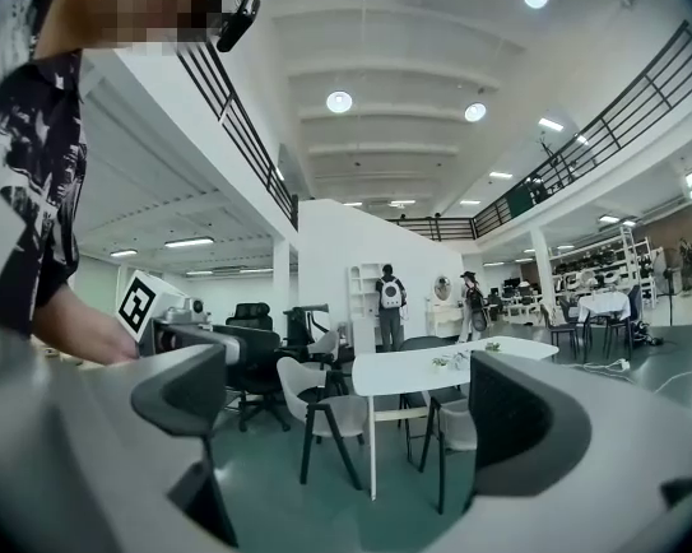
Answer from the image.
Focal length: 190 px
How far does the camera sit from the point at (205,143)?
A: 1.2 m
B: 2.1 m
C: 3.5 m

A: 1.2 m

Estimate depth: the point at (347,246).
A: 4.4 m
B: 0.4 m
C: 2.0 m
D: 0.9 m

A: 4.4 m

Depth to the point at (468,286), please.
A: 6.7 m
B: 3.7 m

B: 3.7 m

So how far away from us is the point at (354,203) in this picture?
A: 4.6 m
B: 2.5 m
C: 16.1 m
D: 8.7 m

D: 8.7 m

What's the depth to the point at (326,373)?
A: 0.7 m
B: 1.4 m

B: 1.4 m

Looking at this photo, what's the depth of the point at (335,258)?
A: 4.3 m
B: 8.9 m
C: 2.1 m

A: 4.3 m

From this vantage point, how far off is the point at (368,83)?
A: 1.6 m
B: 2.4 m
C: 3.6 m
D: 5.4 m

C: 3.6 m

